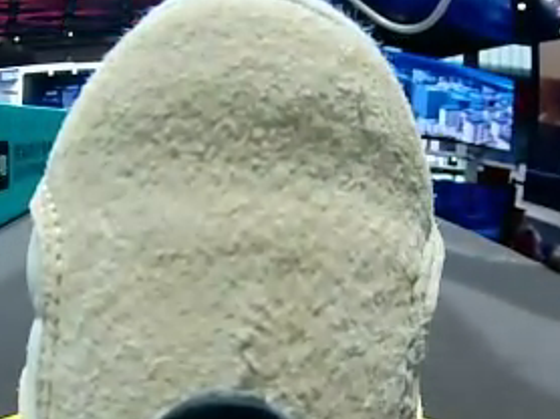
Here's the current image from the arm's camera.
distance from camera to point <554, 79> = 371.6 centimeters
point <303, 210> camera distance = 5.7 centimeters
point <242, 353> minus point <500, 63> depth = -385.1 centimeters
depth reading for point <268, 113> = 5.7 centimeters
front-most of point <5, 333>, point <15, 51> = Point <5, 333>
